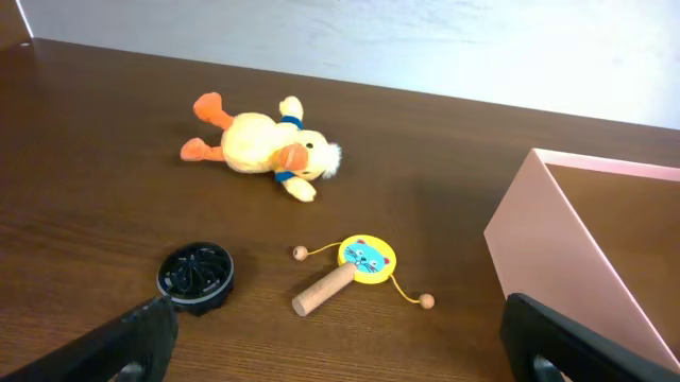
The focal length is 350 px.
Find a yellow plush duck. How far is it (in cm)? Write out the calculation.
Location: (266, 146)
Endpoints: (195, 113), (339, 163)
Span in the image = sqrt((339 - 195)^2 + (163 - 113)^2) = 152 px
Real span: about 15.3 cm
Distance = focal length * real span / span in the image = 350 * 15.3 / 152 = 35.2 cm
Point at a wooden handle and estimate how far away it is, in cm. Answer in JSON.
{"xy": [317, 293], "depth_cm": 25.1}
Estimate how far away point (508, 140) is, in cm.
50.3
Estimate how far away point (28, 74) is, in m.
0.482
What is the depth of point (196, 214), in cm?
31.6
